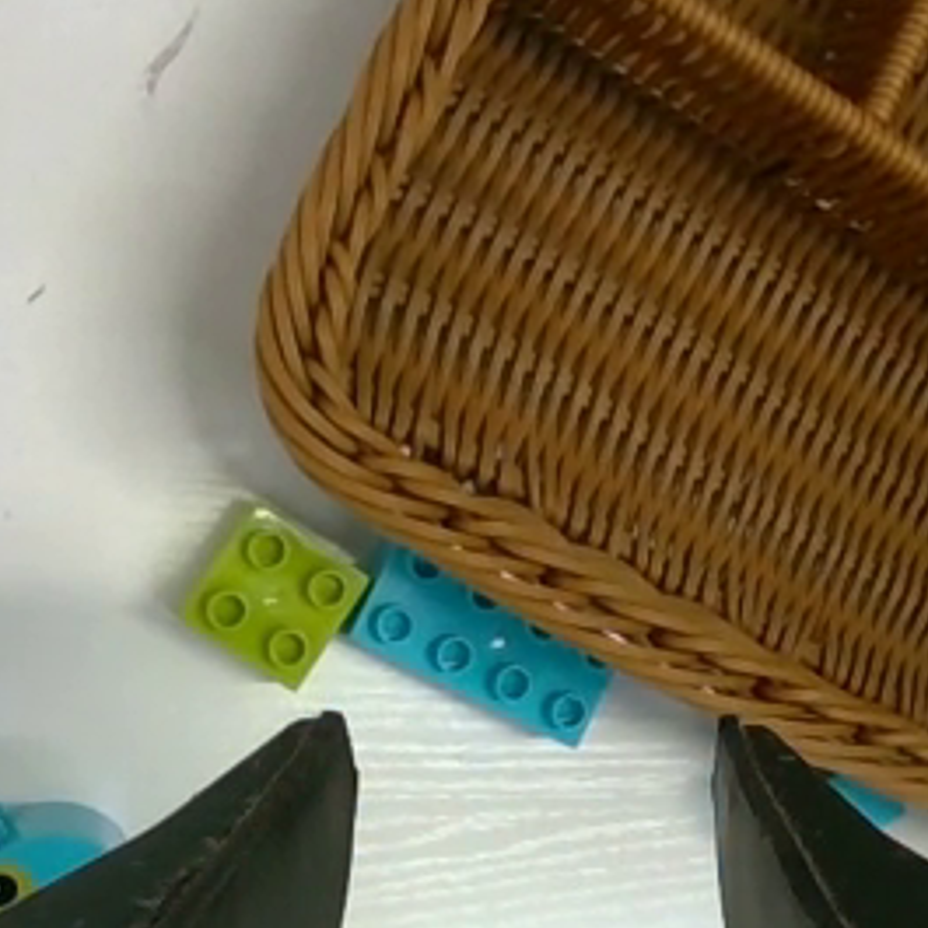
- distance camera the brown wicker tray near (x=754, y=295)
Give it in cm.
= 35.3
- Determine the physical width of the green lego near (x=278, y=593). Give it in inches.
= 1.2
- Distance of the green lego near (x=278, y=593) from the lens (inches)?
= 12.1
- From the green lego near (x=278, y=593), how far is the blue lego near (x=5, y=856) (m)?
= 0.078
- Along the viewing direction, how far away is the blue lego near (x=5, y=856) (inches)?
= 11.0
